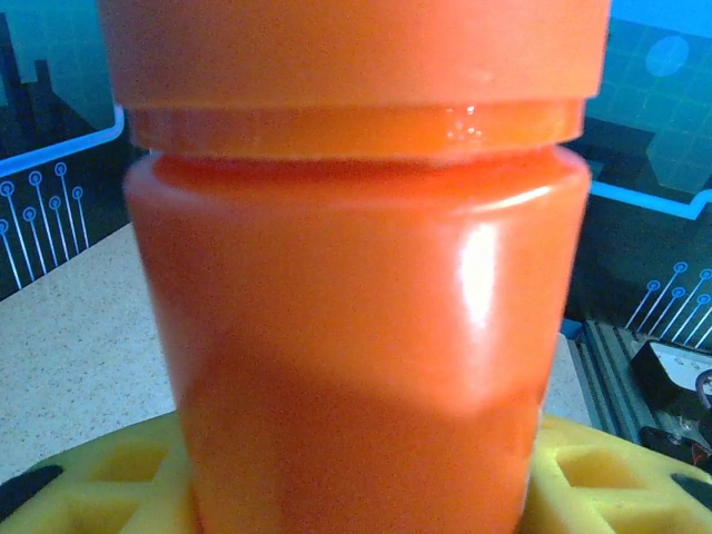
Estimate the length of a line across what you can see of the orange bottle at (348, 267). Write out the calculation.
Real size: about 5.1 cm
Edge pixels: (145, 267), (570, 267)
Apparent size = 570 - 145 = 425 px
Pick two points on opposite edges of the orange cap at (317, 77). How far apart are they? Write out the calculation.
Real size: about 5.5 cm
Edge pixels: (111, 77), (599, 77)
Apparent size = 599 - 111 = 488 px
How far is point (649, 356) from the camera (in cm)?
57.5
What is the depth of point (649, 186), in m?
0.581
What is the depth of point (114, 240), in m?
0.641
